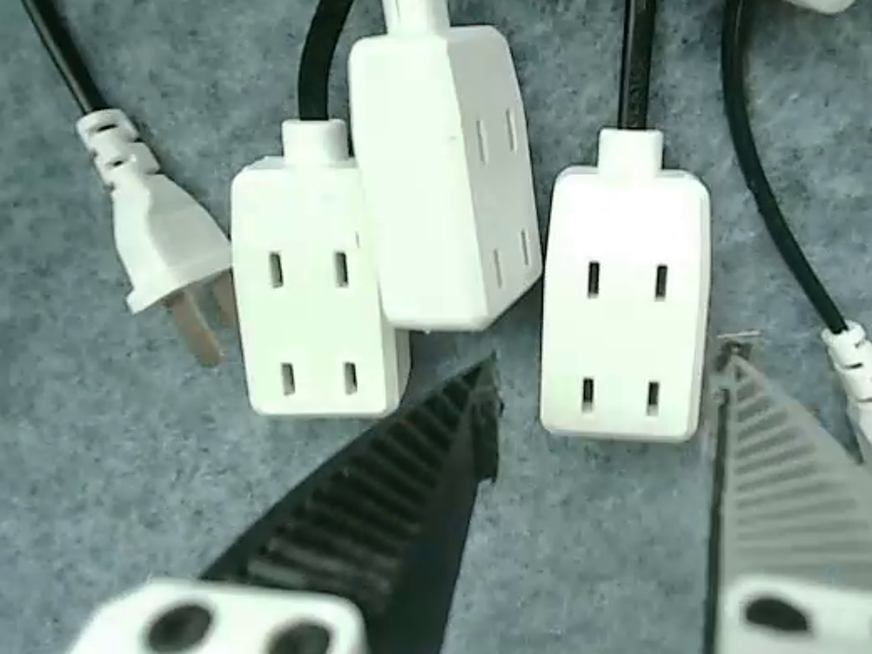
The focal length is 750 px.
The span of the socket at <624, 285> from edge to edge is 2.9cm.
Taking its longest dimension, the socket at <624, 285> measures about 5.6cm.
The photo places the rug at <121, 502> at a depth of 18.3cm.
